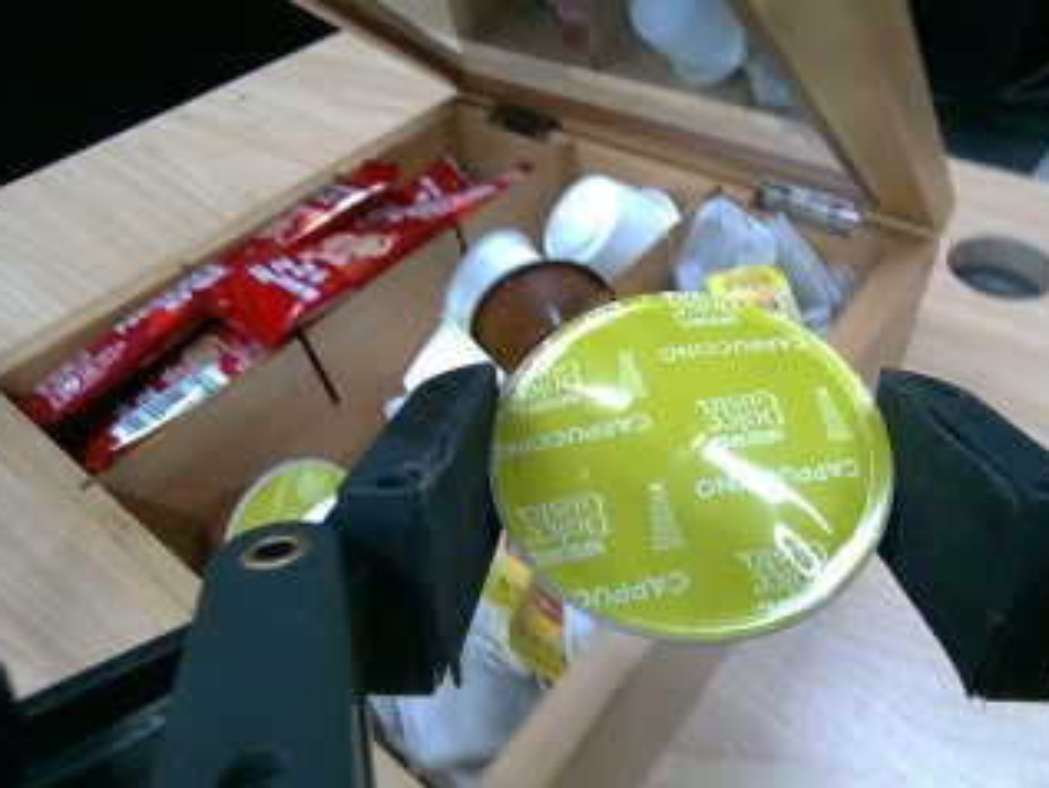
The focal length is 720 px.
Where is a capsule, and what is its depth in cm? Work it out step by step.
Location: (689, 465)
Edges: (557, 334), (824, 601)
Span in pixels = √((824 - 557)² + (601 - 334)²) = 378 px
True span ≈ 4.7 cm
Depth = focal length · true span / span in pixels = 720 · 4.7 / 378 = 9.0 cm
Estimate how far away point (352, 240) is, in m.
0.26
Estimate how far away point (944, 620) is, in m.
0.08
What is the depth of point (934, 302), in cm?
33.0
